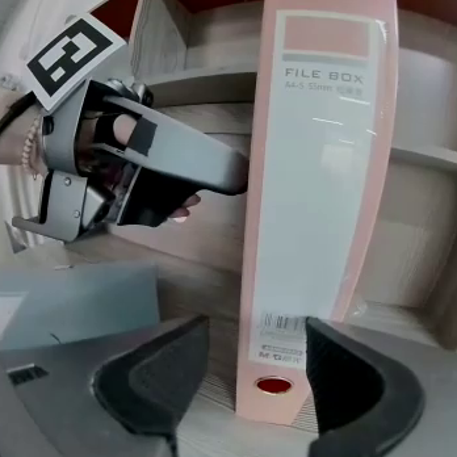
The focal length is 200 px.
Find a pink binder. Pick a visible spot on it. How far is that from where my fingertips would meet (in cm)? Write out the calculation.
Where the fingertips would meet: at (244, 314), depth ~ 10.7 cm
Pink binder: at (317, 177), depth ~ 7.4 cm
Ahead = object depth - fingertip depth = 7.4 - 10.7 = -3.3 cm
Right of the fingertips ~ 3.0 cm
Down from the fingertips ~ -7.0 cm
Straight-line distance = sqrt(ahead**2 + right**2 + down**2) = sqrt((-3.3)**2 + 3.0**2 + (-7.0)**2) = 8.3 cm
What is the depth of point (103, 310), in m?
0.194
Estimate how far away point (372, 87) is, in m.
0.068
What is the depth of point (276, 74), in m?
0.078
